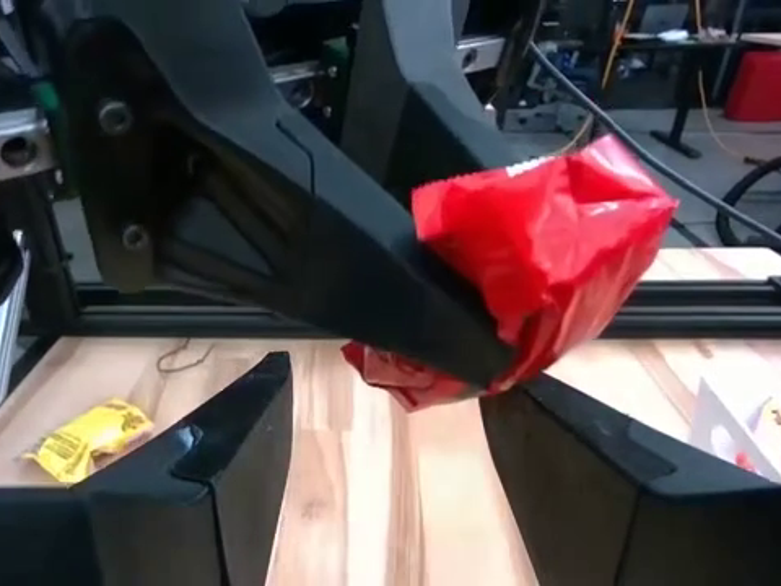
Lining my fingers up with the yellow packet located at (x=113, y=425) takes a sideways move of 18 centimetres left.
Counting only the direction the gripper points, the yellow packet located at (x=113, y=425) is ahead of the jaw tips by 21 centimetres.
